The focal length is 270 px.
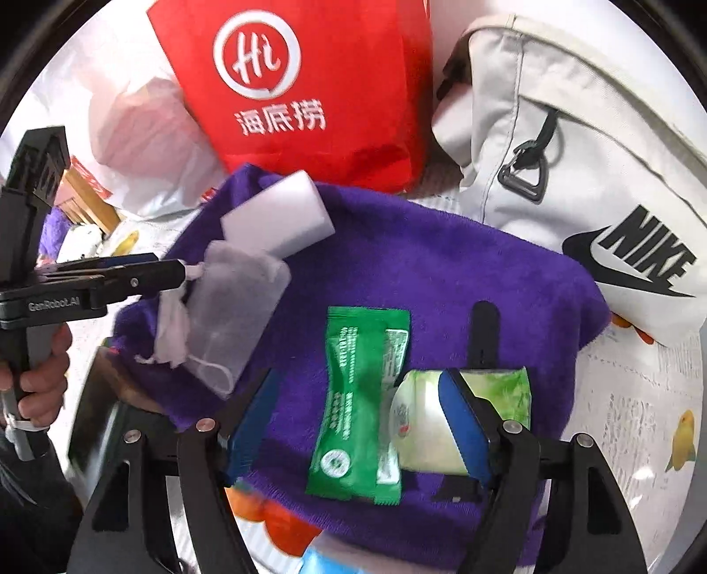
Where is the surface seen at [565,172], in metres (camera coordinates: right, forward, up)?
(0.125, 0.116, 0.077)

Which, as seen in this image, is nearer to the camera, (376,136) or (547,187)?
(547,187)

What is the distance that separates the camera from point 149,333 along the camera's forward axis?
192mm

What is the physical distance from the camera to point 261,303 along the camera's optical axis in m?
0.177

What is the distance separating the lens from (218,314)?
0.176 meters

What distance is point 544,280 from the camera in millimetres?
155

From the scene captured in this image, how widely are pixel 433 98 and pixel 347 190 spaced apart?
0.119 m

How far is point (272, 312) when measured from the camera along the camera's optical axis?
178 mm

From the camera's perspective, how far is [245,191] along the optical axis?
232 mm

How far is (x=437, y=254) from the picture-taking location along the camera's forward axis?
0.195m

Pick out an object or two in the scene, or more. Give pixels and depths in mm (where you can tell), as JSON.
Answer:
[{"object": "purple towel", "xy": [442, 274], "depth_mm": 193}, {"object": "pale green tissue pack", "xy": [442, 424]}, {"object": "translucent mesh pouch", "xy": [239, 309]}, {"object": "green sachet", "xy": [363, 398], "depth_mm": 153}, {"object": "white crumpled cloth", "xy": [172, 327], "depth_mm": 173}, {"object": "grey Nike bag", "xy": [575, 155]}]

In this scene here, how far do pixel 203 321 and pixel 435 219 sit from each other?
0.183m

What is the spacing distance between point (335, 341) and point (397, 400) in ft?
0.193

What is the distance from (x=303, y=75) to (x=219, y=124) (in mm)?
119

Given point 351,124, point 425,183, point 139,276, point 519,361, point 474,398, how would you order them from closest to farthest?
point 474,398 < point 139,276 < point 519,361 < point 351,124 < point 425,183

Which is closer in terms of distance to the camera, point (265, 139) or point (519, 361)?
point (519, 361)

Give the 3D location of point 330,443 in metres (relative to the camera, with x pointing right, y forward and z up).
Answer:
(-0.017, 0.145, -0.084)

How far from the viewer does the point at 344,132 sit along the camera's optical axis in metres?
0.186
